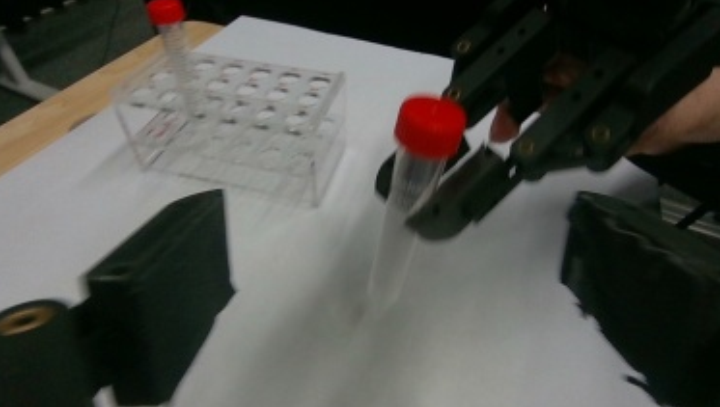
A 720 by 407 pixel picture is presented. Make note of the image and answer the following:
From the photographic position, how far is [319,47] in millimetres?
503

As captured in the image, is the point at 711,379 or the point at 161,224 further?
the point at 161,224

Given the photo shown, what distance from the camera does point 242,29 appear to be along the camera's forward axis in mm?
531

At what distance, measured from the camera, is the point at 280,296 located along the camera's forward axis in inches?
10.65

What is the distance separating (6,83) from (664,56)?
1968 millimetres

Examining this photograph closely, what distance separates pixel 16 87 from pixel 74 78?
0.186 metres

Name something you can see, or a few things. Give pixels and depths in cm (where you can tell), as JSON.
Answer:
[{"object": "clear plastic rack", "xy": [238, 120]}, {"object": "tube", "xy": [412, 207], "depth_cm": 15.0}]

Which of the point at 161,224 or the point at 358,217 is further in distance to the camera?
the point at 358,217

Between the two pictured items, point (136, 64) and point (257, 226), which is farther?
point (136, 64)

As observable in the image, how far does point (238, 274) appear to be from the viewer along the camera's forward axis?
280mm

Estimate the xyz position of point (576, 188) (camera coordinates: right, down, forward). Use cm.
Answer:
(17.7, -1.3, 34.3)

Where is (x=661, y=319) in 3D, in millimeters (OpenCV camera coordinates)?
(48, 18, 67)

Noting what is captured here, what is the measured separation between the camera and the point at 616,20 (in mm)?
141

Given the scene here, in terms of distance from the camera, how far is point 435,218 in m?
0.147

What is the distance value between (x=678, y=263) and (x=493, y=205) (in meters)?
0.092

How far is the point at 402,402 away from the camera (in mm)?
227

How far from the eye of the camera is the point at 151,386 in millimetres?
72
